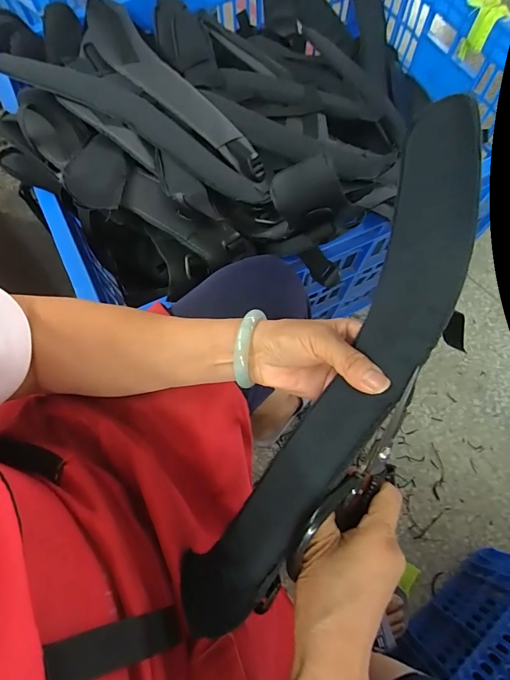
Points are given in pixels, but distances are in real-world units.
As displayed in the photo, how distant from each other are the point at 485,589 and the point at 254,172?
0.778 meters

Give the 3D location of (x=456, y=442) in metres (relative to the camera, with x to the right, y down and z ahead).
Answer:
(0.429, 0.217, 0.778)

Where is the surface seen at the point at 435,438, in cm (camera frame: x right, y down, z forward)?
(38.6, 21.1, 78.3)

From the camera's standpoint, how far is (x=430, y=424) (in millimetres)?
795

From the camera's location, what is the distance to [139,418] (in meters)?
0.353

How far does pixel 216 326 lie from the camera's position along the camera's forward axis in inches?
12.63

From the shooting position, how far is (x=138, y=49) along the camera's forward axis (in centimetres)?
56.2

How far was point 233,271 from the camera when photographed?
404 mm

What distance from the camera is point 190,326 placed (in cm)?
32.2

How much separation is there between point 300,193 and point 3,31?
64.8 centimetres

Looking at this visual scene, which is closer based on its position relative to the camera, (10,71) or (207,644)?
(207,644)

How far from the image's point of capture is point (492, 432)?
781mm

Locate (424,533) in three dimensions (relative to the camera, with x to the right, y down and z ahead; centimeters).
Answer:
(33.4, 38.1, 72.1)

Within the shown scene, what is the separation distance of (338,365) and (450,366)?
69.0cm

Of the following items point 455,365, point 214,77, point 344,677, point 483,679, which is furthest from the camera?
point 455,365

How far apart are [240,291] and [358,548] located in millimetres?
268

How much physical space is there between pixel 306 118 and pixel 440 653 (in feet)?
2.954

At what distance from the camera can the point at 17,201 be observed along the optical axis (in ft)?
3.422

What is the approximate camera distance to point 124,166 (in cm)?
46.0

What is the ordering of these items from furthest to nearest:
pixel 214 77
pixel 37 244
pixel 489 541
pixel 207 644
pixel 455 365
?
pixel 37 244 → pixel 455 365 → pixel 489 541 → pixel 214 77 → pixel 207 644

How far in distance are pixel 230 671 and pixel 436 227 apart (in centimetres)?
35.7

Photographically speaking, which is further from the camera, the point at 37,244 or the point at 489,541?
the point at 37,244

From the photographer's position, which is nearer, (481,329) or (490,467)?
(490,467)
